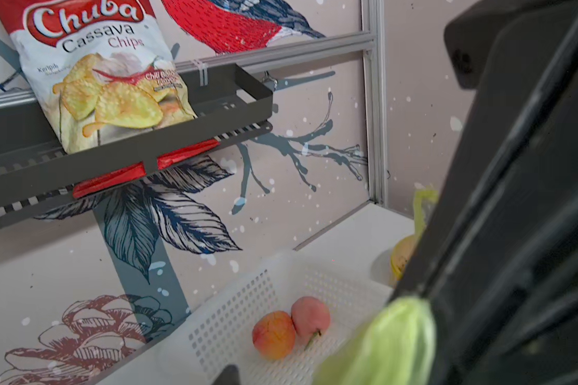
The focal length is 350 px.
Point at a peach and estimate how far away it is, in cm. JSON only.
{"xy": [274, 333], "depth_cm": 53.8}
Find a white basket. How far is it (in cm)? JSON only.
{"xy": [209, 344], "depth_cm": 53.2}
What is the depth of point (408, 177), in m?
0.967
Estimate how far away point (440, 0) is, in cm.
73.7
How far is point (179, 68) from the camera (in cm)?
54.5
